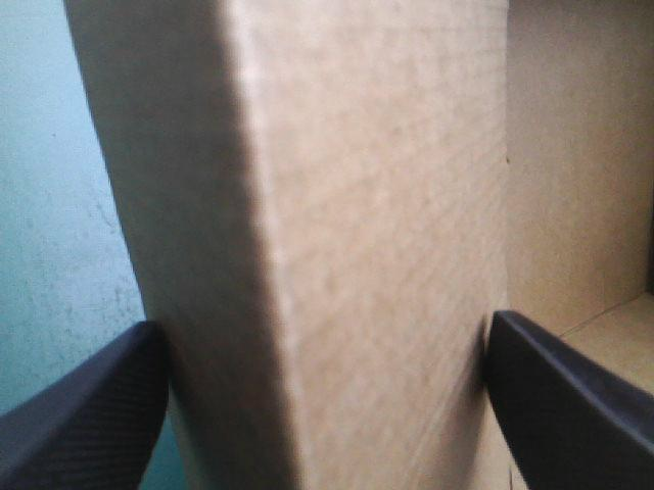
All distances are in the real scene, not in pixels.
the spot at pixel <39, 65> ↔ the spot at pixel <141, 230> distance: 40 cm
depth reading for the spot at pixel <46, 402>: 8 cm
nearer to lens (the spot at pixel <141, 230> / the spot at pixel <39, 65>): the spot at pixel <141, 230>
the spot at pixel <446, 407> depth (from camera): 10 cm
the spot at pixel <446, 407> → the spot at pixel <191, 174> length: 7 cm
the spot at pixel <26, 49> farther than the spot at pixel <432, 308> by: 33 cm
